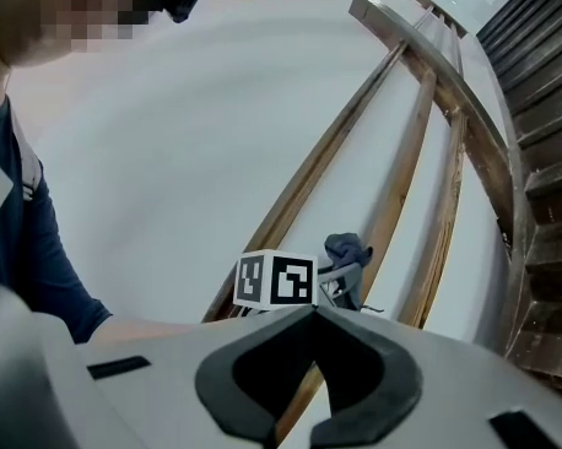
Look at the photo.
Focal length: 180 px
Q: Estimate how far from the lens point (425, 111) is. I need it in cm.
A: 41.8
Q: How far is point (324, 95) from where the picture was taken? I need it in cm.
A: 50.5
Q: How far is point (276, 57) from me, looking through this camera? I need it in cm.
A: 52.8
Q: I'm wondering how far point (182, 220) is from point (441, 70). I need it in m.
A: 1.083
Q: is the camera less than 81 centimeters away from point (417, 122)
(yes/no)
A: yes
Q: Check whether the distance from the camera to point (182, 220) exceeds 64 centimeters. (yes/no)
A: no
